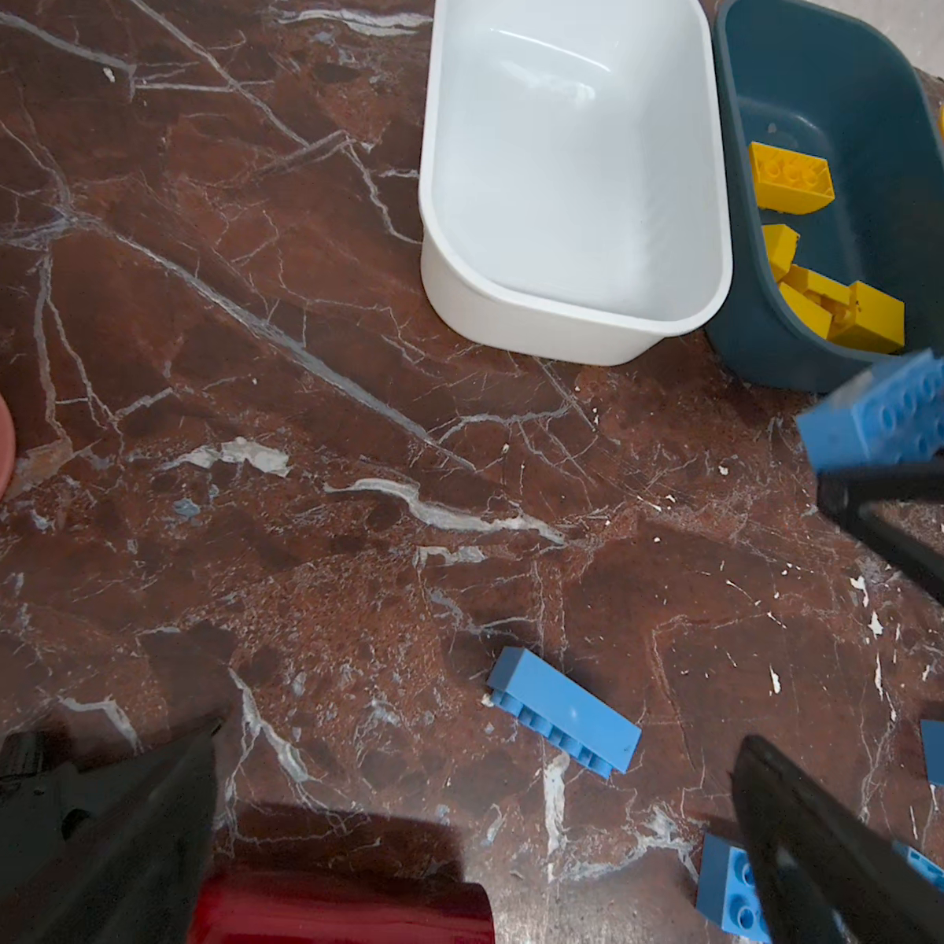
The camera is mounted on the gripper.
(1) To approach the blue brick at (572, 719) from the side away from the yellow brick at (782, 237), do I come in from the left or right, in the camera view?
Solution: Left
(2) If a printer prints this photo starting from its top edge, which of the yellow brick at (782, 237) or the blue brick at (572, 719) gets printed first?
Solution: The yellow brick
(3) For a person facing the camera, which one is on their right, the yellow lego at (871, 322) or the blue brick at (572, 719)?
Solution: The blue brick
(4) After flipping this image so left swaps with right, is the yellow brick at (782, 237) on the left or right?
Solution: Left
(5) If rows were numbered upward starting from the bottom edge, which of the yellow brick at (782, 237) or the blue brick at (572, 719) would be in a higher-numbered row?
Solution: The yellow brick
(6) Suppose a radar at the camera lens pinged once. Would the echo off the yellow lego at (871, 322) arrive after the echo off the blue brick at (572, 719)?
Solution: Yes
